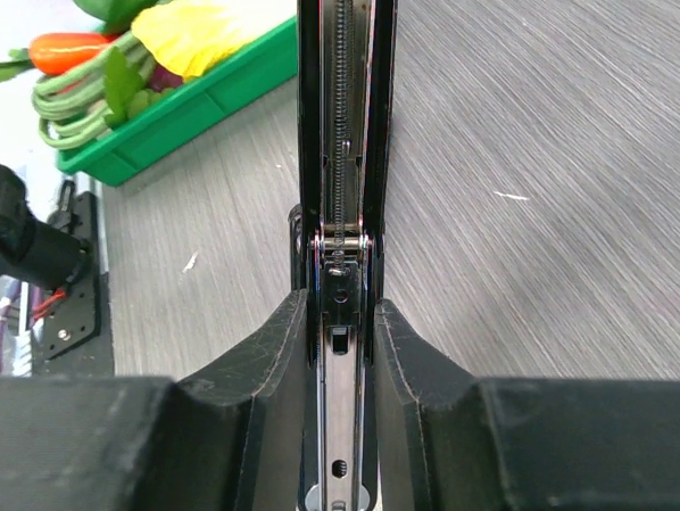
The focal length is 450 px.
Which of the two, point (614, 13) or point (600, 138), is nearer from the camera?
point (600, 138)

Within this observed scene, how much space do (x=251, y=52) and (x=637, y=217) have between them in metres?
0.361

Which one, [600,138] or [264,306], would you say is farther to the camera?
[264,306]

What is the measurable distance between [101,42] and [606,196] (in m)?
0.504

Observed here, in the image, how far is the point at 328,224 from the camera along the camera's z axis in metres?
0.129

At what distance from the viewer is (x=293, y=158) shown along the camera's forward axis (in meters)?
0.428

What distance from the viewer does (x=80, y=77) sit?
1.463ft

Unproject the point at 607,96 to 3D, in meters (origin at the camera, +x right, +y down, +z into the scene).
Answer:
(0.199, -0.118, 0.322)

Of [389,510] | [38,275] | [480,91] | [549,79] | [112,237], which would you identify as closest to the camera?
[389,510]

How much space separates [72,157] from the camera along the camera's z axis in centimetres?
48.9

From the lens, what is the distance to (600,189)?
29.6 centimetres

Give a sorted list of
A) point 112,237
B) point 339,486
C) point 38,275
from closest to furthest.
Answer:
point 339,486, point 38,275, point 112,237

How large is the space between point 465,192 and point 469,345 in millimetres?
117

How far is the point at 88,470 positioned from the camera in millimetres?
30

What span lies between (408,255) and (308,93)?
0.772 feet

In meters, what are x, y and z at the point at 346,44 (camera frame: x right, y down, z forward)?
(0.002, -0.053, 0.110)

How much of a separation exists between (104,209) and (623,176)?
1.711ft

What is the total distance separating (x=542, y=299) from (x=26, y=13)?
68.3cm

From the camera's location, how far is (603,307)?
0.266m

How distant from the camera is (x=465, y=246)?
1.050 feet

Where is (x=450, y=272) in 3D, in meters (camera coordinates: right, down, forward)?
(0.079, 0.012, 0.316)

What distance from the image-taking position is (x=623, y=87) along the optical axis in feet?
1.048

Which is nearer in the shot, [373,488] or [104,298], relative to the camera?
[373,488]
